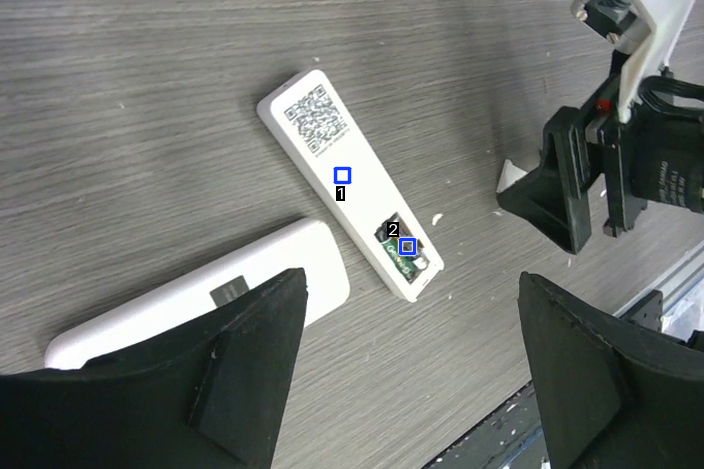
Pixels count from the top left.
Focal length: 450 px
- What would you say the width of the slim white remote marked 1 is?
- 39 millimetres
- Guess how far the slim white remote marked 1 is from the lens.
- 238 millimetres
